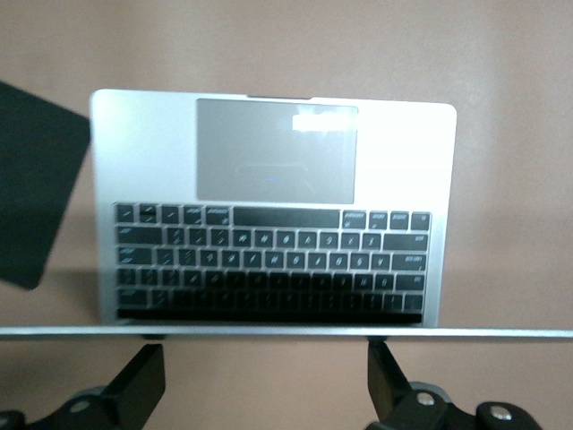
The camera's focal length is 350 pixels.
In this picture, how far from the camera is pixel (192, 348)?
0.318 m.
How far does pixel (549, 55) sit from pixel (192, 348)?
0.409 m.
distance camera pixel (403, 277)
0.311 m.
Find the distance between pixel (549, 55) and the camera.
0.298 m.
